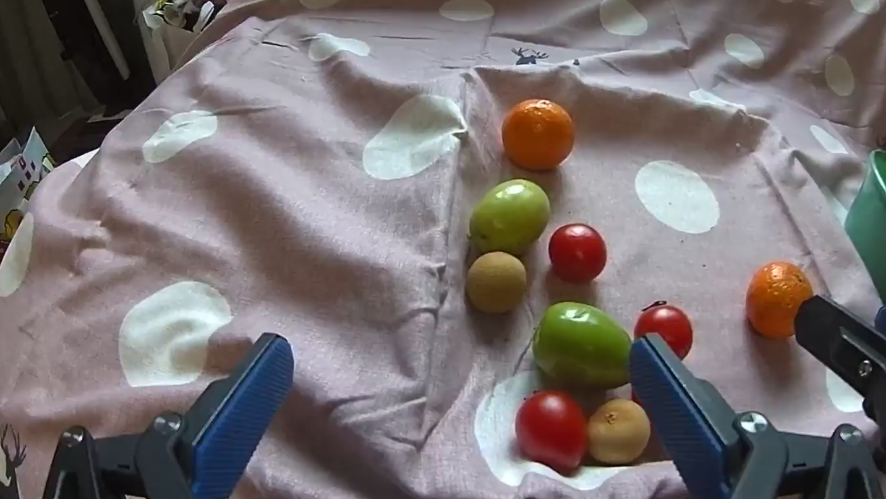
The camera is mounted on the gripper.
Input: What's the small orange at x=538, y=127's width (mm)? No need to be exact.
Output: The breadth of the small orange at x=538, y=127 is about 45 mm.
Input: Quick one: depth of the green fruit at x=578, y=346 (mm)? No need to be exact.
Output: Relative to the camera, the green fruit at x=578, y=346 sits at a depth of 142 mm.
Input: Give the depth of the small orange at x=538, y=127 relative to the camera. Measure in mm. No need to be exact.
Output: The small orange at x=538, y=127 appears at a camera distance of 236 mm.
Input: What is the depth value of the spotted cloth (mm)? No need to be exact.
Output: In this image, the depth of the spotted cloth is roughly 211 mm.
